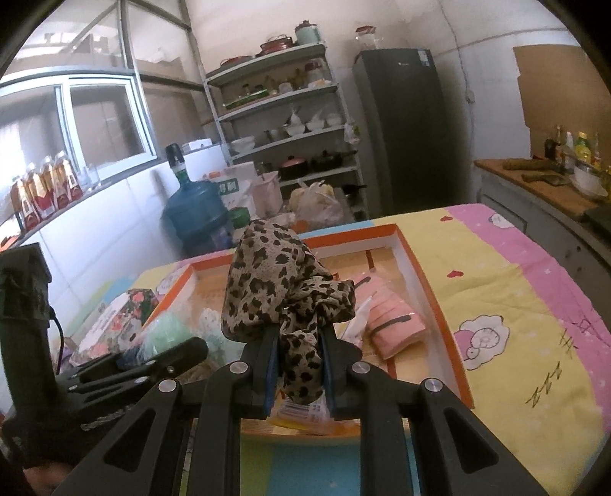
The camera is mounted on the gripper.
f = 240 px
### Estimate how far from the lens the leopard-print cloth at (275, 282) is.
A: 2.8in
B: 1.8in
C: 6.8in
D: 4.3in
D

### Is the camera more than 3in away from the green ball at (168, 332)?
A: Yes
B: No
A

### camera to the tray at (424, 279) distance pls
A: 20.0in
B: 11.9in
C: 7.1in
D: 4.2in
C

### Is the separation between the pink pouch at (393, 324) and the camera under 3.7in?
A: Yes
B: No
B

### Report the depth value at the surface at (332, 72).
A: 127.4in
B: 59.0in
B

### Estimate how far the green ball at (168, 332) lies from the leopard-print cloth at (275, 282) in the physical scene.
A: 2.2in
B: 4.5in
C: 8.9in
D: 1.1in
B

